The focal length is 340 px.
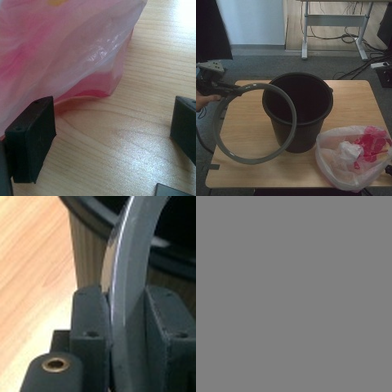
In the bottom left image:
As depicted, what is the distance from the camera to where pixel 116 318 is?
0.094 m

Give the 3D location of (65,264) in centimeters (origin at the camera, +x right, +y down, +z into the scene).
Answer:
(-4.8, -4.3, 49.6)

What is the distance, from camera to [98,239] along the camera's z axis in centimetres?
21.3

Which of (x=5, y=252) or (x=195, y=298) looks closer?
(x=195, y=298)

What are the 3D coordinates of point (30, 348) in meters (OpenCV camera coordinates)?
(-0.087, 0.069, 0.424)

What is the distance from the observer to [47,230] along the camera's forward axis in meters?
0.531

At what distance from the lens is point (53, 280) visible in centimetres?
48.1

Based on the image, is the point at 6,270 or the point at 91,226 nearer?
the point at 91,226

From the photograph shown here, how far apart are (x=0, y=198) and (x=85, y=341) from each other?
1.777 ft

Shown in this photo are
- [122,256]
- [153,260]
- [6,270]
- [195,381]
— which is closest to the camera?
[195,381]

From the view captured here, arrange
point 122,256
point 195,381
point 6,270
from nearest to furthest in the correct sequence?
1. point 195,381
2. point 122,256
3. point 6,270

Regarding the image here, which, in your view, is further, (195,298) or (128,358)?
(195,298)

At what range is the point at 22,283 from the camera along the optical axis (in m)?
0.476

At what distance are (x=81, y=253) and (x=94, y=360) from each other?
0.182 meters

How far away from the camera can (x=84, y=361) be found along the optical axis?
0.079 m

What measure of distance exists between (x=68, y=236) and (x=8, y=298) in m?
0.139

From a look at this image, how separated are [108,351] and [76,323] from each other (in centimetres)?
1.1

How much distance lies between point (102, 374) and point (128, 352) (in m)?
0.013

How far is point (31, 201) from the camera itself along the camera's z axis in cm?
56.4

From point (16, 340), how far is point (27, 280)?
0.094 metres

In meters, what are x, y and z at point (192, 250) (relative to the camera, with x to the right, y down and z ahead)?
(0.048, -0.022, 0.171)

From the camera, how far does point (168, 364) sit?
76mm

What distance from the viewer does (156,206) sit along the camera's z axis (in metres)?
0.111
